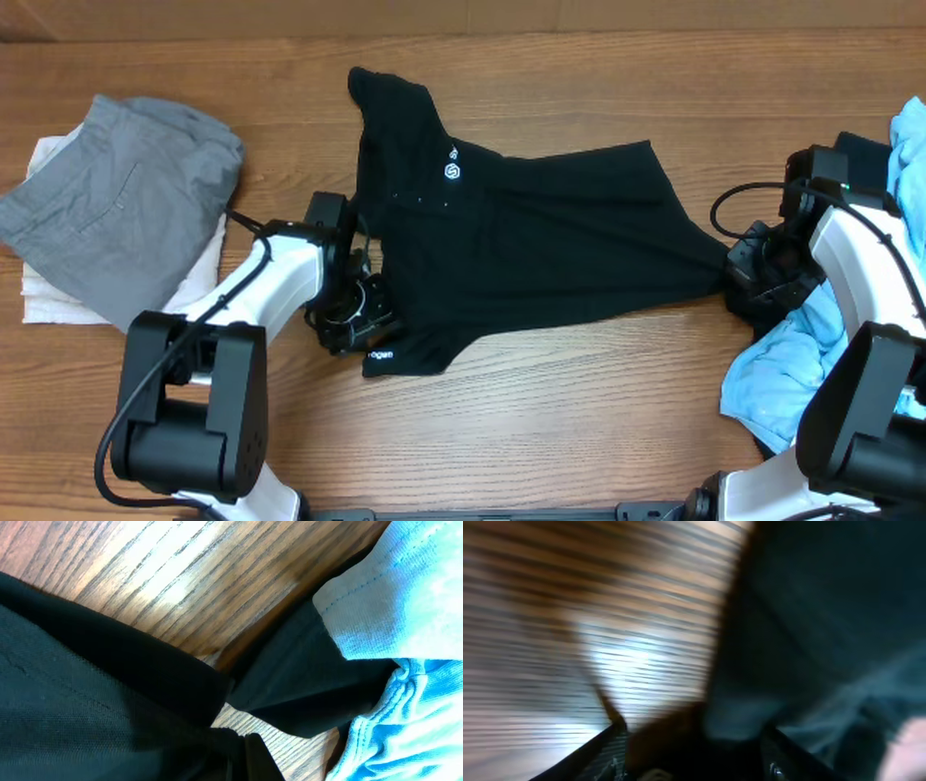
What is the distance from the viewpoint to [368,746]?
0.145m

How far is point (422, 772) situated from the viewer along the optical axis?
0.146m

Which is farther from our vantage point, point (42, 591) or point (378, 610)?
point (42, 591)

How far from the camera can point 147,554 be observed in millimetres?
126

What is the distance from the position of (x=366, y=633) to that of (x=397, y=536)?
0.038 meters

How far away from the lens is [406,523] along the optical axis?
0.093 m

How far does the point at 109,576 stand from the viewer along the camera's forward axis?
13.0 centimetres

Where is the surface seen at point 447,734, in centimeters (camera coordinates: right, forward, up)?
(11.0, 13.1, -4.2)

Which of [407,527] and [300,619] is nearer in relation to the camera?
[407,527]

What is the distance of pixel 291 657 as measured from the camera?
0.432 feet

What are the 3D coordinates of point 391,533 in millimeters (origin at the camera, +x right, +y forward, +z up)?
(60, 97, 44)

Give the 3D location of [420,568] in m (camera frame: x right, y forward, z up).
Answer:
(0.063, 0.086, 0.028)

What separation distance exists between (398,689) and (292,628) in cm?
5.4

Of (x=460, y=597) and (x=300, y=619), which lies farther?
(x=300, y=619)

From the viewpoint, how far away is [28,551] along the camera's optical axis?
0.127 meters

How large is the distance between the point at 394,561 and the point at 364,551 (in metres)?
0.034

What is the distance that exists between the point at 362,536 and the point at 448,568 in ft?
0.155

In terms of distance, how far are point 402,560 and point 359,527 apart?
0.127 feet

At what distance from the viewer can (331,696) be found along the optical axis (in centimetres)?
13.6

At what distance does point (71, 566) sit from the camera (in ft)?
0.423
